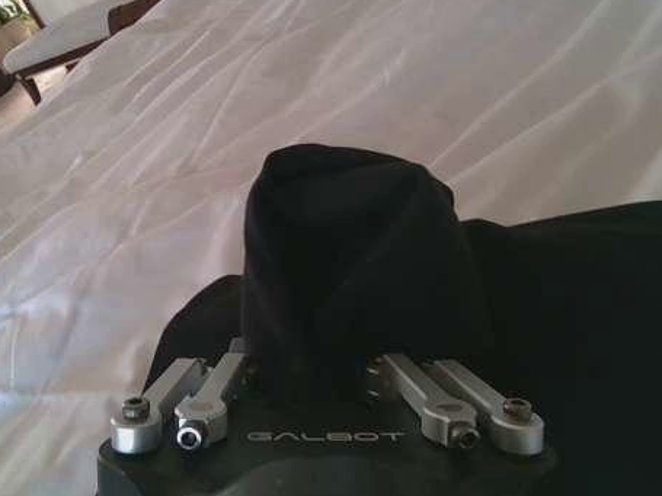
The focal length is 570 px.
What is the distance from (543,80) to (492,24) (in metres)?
0.111

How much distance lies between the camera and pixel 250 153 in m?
0.466

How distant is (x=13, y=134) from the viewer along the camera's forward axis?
0.745m

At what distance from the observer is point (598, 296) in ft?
0.773

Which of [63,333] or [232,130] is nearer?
[63,333]

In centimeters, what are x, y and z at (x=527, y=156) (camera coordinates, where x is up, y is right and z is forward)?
(5.4, 11.5, 34.4)

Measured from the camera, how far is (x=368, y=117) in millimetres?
439

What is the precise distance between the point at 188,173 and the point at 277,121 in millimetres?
90

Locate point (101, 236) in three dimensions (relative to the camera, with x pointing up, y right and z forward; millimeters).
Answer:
(9, -182, 438)

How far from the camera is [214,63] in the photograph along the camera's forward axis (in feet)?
2.191

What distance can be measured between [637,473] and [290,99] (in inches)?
16.17

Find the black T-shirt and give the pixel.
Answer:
(349, 245)

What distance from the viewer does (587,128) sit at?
0.344 meters

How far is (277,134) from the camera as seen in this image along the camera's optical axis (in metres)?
0.472

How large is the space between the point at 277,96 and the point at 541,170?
279 mm

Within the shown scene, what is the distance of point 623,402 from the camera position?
207 mm

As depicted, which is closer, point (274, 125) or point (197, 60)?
point (274, 125)
